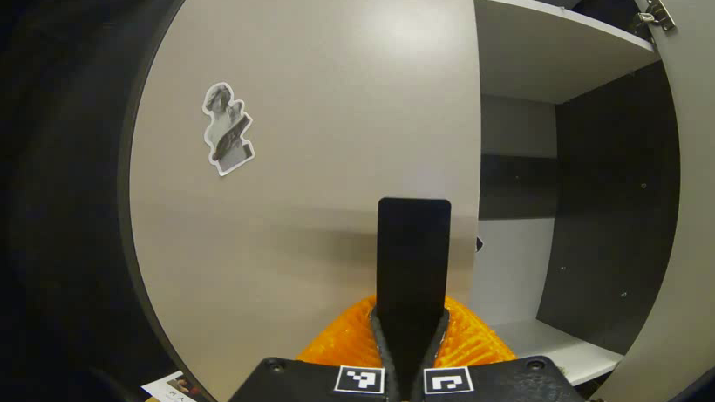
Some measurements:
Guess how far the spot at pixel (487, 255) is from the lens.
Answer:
44.1 centimeters
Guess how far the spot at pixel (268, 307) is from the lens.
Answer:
15.6 centimeters
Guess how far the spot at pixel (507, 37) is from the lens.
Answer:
19.5 centimeters
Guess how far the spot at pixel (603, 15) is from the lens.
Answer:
16.7 centimeters
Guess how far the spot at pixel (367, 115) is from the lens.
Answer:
13.8 centimeters
